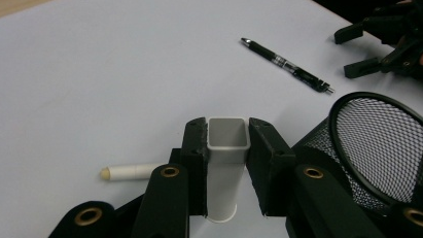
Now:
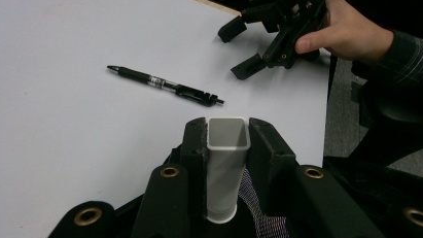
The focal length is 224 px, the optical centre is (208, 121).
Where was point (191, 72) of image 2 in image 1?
[306, 61]
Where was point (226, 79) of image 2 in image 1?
[335, 75]
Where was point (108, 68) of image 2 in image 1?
[241, 40]
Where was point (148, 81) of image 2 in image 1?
[273, 59]
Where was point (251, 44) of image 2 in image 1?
[360, 51]
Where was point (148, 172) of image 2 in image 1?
hidden
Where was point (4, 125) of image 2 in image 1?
[167, 62]
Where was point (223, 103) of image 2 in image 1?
[333, 92]
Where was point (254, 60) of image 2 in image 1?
[371, 62]
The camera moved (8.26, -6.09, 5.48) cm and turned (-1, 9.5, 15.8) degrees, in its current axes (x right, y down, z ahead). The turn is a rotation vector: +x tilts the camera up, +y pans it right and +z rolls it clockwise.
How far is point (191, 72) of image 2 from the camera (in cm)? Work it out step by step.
Same point in image 1: (306, 61)
Lens distortion: small
Without the rotation = (306, 61) rotated by (1, -9.5, -15.8) degrees = (246, 41)
Parallax in x = 246 - 191 = 55 px
Pixels from centre = 246 - 208 = 38 px
Depth = (focal length * move right - pixels from centre * move ahead) / parallax = (224 * 8.26 - 38 * 5.48) / 55 = (1850.24 - 208.24) / 55 = 1642 / 55 = 29.9 cm
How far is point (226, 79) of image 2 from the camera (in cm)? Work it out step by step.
Same point in image 1: (335, 75)
Lens distortion: small
Without the rotation = (335, 75) rotated by (1, -9.5, -15.8) degrees = (274, 48)
Parallax in x = 274 - 226 = 48 px
Pixels from centre = 274 - 208 = 66 px
Depth = (focal length * move right - pixels from centre * move ahead) / parallax = (224 * 8.26 - 66 * 5.48) / 48 = (1850.24 - 361.68) / 48 = 1488.56 / 48 = 31.0 cm
